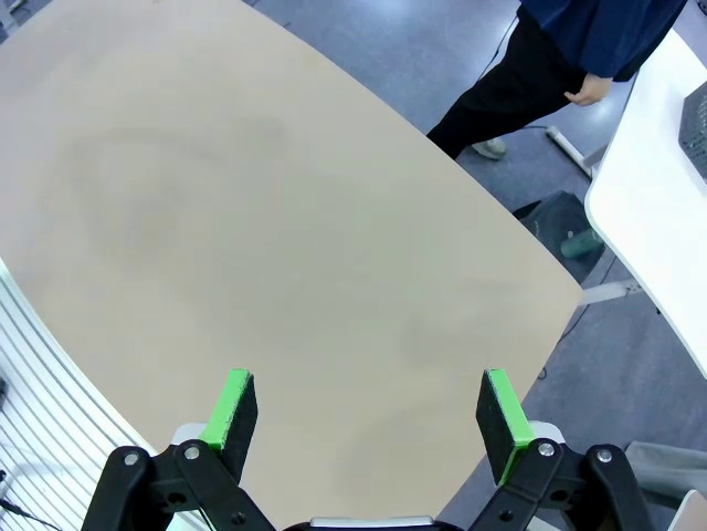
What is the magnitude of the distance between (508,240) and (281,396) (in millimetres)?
407

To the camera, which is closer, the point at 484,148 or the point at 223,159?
the point at 223,159

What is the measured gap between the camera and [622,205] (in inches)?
26.47

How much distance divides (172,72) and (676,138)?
1177mm

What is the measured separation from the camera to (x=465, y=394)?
1.740 ft

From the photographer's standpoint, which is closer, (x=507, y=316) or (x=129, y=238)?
(x=129, y=238)

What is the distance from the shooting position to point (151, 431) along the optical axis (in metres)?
0.444

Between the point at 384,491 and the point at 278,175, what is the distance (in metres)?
0.458

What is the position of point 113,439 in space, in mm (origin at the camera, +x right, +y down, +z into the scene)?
(-408, 277, 547)

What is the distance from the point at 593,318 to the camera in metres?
1.628

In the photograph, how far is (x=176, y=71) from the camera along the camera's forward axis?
21.50 inches

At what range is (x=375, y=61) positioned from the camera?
65.99 inches

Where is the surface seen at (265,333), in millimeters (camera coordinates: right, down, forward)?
(-115, 74, 498)

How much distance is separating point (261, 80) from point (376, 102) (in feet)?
0.612

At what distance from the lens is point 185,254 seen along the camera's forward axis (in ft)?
1.634

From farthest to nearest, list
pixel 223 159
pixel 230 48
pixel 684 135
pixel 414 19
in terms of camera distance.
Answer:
pixel 414 19 > pixel 684 135 > pixel 230 48 > pixel 223 159

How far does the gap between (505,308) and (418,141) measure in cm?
28.9

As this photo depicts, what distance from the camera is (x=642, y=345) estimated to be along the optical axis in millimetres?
1664

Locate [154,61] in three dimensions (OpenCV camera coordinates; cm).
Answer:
(-33.7, -35.6, 54.3)

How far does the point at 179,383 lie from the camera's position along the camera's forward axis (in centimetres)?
46.5

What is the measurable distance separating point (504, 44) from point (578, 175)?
84.0 cm

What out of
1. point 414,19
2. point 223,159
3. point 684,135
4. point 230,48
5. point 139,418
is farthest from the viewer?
point 414,19

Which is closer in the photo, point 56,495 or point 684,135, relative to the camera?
point 56,495
